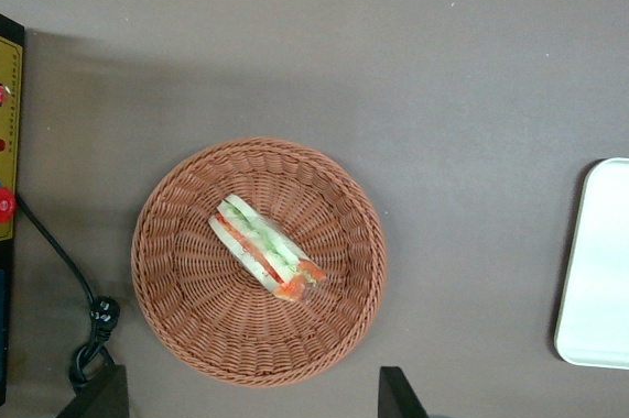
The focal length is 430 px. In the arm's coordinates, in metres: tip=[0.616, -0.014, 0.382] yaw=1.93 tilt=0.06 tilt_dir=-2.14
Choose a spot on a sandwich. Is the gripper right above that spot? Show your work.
Sandwich: pixel (262, 246)
Spot straight below the gripper: (284, 254)
Gap right in the image ≈ -0.024 m
Gap up in the image ≈ 0.006 m
Image right, in the arm's axes = (cos(yaw), sin(yaw)) = (cos(1.93), sin(1.93)) = (-0.352, 0.936)
Image up, in the arm's axes = (-sin(yaw), cos(yaw)) = (-0.936, -0.352)
Move = gap right * image right + gap up * image up = -0.024 * (-0.352, 0.936) + 0.006 * (-0.936, -0.352) = (0.003, -0.025) m
Goal = tip + move = (0.616, -0.014) + (0.003, -0.025) = (0.619, -0.039) m
Distance to move = sqrt(0.003^2 + (-0.025)^2) = 0.025 m
Lined up (within 0.02 m)? 0.025 >= 0.02, so no
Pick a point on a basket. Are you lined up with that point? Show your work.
Basket: pixel (185, 296)
Spot straight below the gripper: (284, 254)
Gap right in the image ≈ -0.129 m
Gap up in the image ≈ -0.068 m
Image right, in the arm's axes = (cos(yaw), sin(yaw)) = (cos(1.93), sin(1.93)) = (-0.352, 0.936)
Image up, in the arm's axes = (-sin(yaw), cos(yaw)) = (-0.936, -0.352)
Move = gap right * image right + gap up * image up = -0.129 * (-0.352, 0.936) + (-0.068) * (-0.936, -0.352) = (0.109, -0.097) m
Goal = tip + move = (0.616, -0.014) + (0.109, -0.097) = (0.725, -0.111) m
Distance to move = sqrt(0.109^2 + (-0.097)^2) = 0.146 m
Lined up (within 0.02 m)? 0.146 >= 0.02, so no
